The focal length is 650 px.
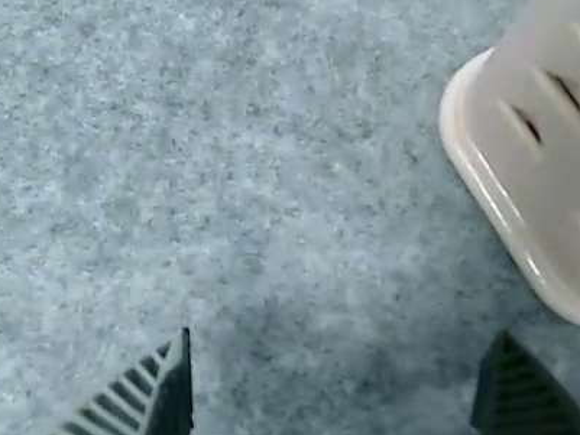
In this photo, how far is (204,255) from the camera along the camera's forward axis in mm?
135

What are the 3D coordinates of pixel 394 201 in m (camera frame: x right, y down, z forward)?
(0.022, -0.003, 0.139)

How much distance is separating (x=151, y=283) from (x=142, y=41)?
0.175 ft

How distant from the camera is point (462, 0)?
14.8cm

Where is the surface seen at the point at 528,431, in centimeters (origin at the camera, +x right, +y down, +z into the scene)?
(3.3, 3.0, 9.3)

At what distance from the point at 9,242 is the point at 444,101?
0.096m

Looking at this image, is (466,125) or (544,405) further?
(466,125)

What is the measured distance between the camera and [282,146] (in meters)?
0.140

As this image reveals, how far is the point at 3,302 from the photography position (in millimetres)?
132

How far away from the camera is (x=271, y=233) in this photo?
13.7cm

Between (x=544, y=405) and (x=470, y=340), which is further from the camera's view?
(x=470, y=340)

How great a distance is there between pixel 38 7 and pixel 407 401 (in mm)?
116

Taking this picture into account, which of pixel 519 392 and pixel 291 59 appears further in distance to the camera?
pixel 291 59

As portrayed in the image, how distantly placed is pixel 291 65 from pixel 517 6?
51mm

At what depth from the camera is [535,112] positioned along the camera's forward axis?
11.2cm

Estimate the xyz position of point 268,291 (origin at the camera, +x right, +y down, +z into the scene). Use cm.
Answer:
(-0.4, 1.5, 13.5)

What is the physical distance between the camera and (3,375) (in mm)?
129

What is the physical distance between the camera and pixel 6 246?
0.438 ft

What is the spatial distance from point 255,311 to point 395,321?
0.029 meters

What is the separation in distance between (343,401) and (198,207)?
5.0cm

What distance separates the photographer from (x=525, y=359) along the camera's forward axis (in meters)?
0.113
